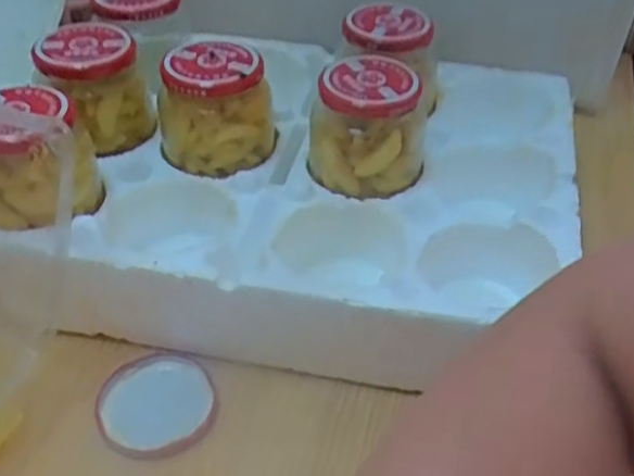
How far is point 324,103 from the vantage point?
50.9cm

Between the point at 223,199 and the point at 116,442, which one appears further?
the point at 223,199

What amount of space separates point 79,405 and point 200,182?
0.567 feet

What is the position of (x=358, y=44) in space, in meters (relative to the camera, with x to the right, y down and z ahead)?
(0.033, -0.154, 0.579)

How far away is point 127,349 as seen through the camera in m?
0.498

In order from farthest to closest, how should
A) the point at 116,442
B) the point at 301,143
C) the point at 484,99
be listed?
the point at 484,99, the point at 301,143, the point at 116,442

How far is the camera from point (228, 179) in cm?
53.1

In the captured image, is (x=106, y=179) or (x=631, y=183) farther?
(x=631, y=183)

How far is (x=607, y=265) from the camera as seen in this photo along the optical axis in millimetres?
289

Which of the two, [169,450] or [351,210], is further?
[351,210]

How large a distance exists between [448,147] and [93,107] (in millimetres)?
269

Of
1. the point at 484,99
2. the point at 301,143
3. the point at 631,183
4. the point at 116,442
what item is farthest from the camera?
the point at 631,183

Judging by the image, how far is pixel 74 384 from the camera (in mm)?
474

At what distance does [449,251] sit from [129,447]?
0.238 m

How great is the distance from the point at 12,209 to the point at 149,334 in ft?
0.385

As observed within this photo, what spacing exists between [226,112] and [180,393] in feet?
0.650

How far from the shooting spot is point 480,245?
49.0 centimetres

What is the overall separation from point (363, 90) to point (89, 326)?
244mm

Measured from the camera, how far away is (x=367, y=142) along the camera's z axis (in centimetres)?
51.2

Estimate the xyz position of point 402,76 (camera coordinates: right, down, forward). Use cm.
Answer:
(6.0, -11.3, 50.9)

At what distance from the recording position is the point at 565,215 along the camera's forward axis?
19.22 inches

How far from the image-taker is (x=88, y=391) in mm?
470

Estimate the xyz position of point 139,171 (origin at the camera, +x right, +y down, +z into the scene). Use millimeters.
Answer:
(-130, -49, 543)
